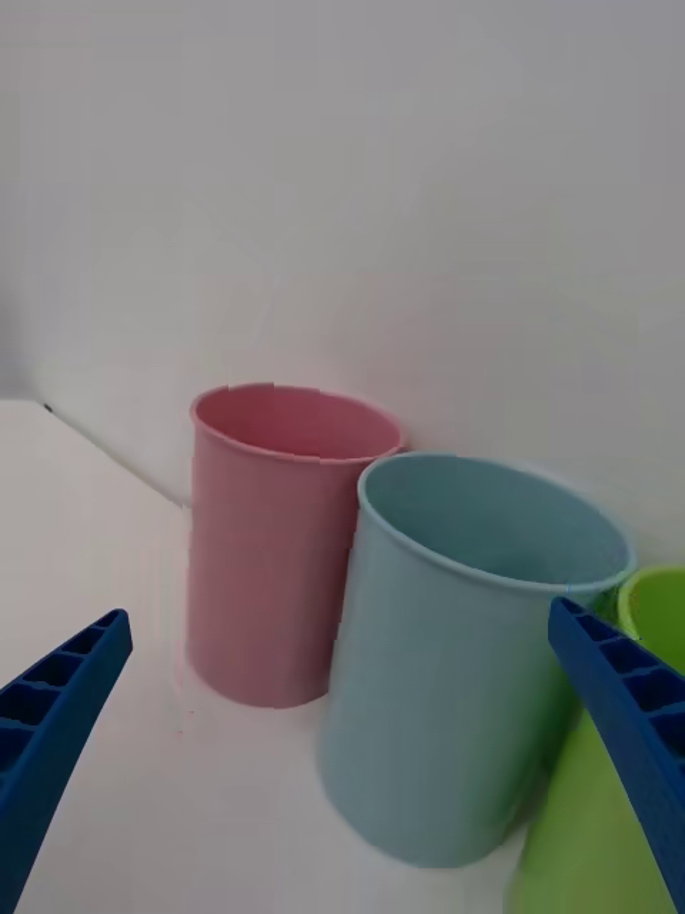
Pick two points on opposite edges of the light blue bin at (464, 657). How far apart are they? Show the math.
Actual size ≈ 26.5 cm
Opposite edges: (366, 840), (519, 471)
Size in the image = √((519 - 366)² + (840 - 471)²) = 399 px
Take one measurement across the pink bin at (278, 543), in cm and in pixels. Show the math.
Actual size ≈ 26.7 cm
Opposite edges: (291, 707), (299, 388)
Size in the image = √((299 - 291)² + (707 - 388)²) = 319 px
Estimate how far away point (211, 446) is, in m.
0.378
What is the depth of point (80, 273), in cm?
76.1
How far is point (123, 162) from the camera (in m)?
0.642
